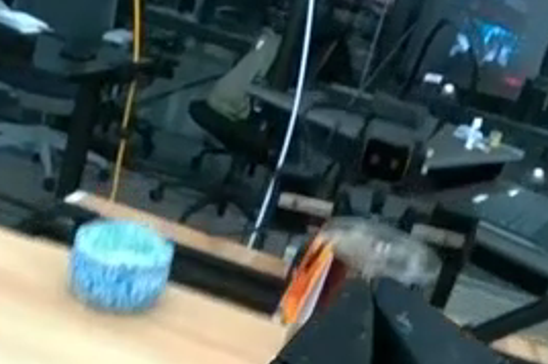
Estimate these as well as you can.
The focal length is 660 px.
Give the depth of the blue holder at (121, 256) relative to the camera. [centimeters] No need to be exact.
41
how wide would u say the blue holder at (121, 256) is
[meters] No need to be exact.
0.06
